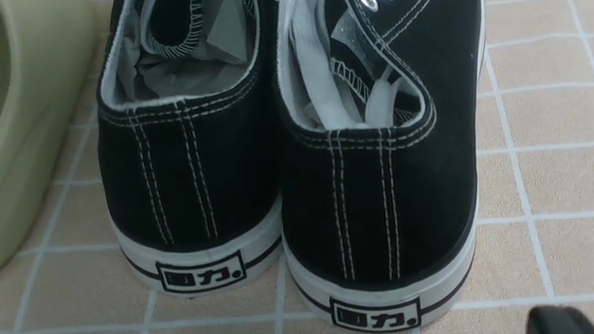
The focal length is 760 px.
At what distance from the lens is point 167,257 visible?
0.274 meters

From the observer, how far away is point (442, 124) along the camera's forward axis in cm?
23.2

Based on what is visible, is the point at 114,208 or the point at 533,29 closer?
the point at 114,208

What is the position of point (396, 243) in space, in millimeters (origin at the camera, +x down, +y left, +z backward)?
(24, -32, -241)

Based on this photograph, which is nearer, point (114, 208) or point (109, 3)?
point (114, 208)

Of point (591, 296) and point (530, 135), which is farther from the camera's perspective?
point (530, 135)

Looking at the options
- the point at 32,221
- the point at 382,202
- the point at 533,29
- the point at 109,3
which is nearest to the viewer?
the point at 382,202

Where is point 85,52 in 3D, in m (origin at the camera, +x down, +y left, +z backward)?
(-0.058, 0.108, -0.399)

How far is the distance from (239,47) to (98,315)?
0.119m

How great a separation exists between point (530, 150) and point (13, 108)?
0.721ft

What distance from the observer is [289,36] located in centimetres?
25.5

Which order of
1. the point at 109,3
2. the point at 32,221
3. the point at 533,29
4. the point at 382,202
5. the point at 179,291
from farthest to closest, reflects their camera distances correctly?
the point at 109,3
the point at 533,29
the point at 32,221
the point at 179,291
the point at 382,202

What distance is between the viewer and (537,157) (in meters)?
0.324

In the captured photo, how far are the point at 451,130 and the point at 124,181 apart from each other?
0.109 meters

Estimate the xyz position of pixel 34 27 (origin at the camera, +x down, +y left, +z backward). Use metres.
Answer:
(-0.064, 0.119, -0.359)

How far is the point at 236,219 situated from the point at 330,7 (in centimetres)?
8.0

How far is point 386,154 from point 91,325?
0.448 ft

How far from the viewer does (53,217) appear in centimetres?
33.0

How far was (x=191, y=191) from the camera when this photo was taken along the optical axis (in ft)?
0.842

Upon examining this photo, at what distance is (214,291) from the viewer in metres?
0.288

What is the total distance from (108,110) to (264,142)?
2.04 inches

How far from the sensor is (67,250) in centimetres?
31.5

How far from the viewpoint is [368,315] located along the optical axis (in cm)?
26.1
